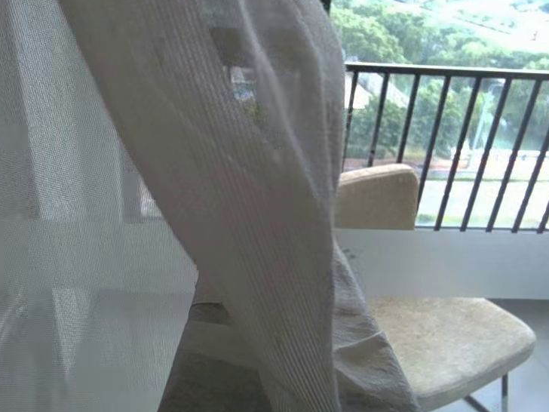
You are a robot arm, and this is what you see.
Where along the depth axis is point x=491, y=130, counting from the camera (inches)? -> I'd estimate 83 inches.
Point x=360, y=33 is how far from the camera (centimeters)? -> 193 centimeters.
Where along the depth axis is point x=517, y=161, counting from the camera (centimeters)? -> Around 219 centimeters.
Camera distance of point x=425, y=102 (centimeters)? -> 203 centimeters or so.
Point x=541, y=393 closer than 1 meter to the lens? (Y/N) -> N.
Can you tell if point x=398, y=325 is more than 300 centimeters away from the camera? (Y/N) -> N.
